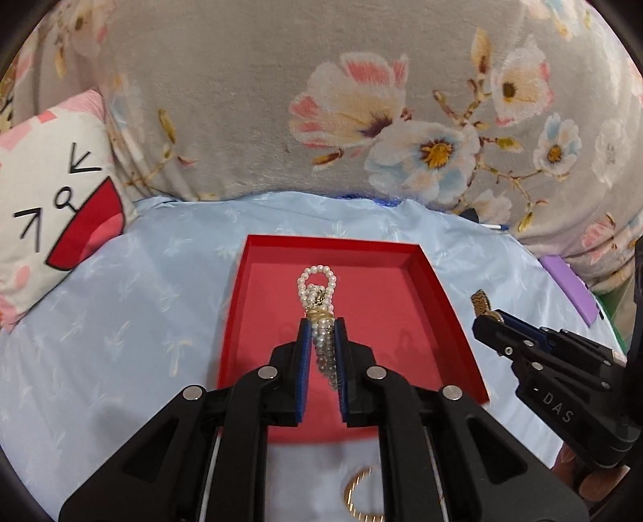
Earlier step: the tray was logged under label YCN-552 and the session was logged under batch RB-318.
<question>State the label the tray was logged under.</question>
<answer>The tray was logged under label YCN-552.</answer>
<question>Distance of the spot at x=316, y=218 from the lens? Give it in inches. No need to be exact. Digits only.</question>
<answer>15</answer>
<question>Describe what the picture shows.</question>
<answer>A black gripper is positioned over a pearl-like beaded piece in a red tray on a pale blue sheet, with floral fabric and a smiling-face cushion behind and a second gripper at the right.</answer>
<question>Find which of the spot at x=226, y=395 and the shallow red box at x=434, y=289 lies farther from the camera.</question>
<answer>shallow red box at x=434, y=289</answer>
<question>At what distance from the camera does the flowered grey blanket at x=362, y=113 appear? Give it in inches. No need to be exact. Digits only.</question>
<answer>13</answer>
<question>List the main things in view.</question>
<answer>Red tray, beaded jewellery, cushion, floral fabric, pale blue sheet, grippers, gold hoop</answer>
